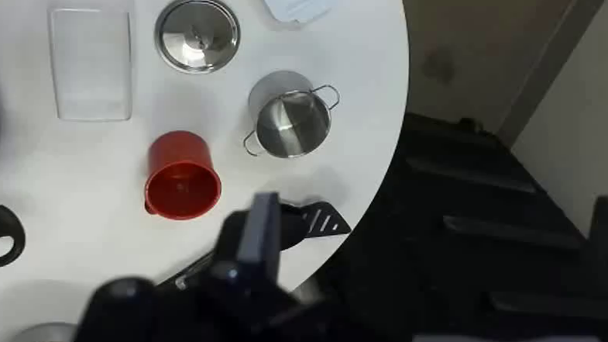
Depth to the black utensils at (324, 221), please.
(a) 134.1 centimeters
(b) 219.7 centimeters
(c) 360.0 centimeters
(d) 81.8 centimeters
Answer: d
Depth to the table at (372, 41), please.
(a) 114.8 centimeters
(b) 71.9 centimeters
Answer: b
Depth to pixel (370, 209), please.
(a) 117.3 centimeters
(b) 54.1 centimeters
Answer: a
Depth to pixel (38, 232), please.
(a) 38.6 centimeters
(b) 77.6 centimeters
Answer: b
Depth to pixel (75, 97), please.
(a) 107.6 centimeters
(b) 67.7 centimeters
Answer: b
Depth to pixel (175, 256), please.
(a) 85.6 centimeters
(b) 123.4 centimeters
Answer: a
Pixel (297, 47) — depth?
(a) 119.3 centimeters
(b) 70.0 centimeters
(c) 346.6 centimeters
(d) 203.4 centimeters
Answer: b
